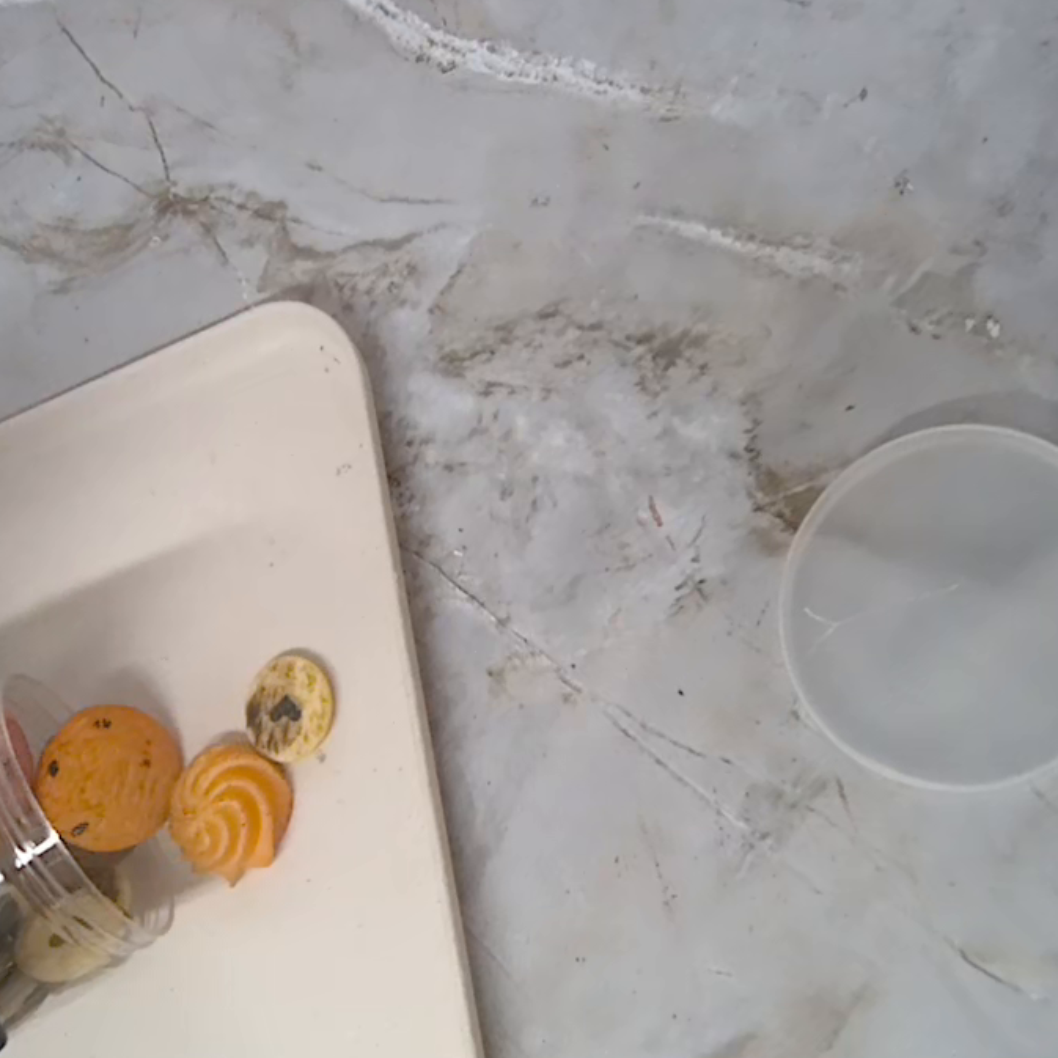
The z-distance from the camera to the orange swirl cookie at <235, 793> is 317 millimeters.
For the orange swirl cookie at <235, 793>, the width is 35 millimeters.
